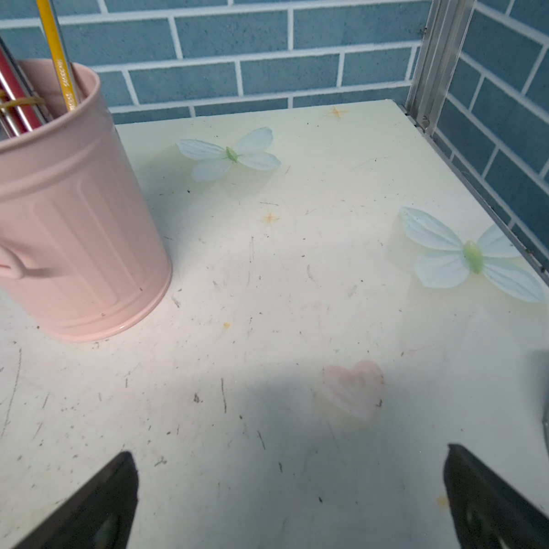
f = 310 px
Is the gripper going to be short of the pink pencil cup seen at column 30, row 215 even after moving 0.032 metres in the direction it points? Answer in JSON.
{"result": true}
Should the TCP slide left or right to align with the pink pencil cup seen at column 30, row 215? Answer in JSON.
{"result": "left"}
